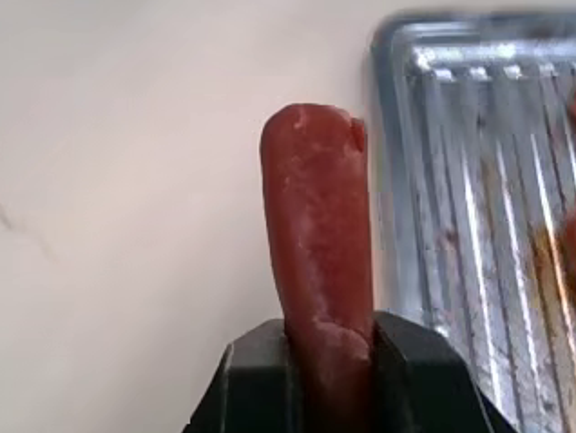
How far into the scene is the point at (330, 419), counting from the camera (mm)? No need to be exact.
81

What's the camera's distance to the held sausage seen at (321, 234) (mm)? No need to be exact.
93

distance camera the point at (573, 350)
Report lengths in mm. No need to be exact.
213

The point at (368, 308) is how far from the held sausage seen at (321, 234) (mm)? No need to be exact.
11

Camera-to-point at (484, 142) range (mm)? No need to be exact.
246

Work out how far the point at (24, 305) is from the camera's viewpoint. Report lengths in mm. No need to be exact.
239

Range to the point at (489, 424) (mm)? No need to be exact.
68

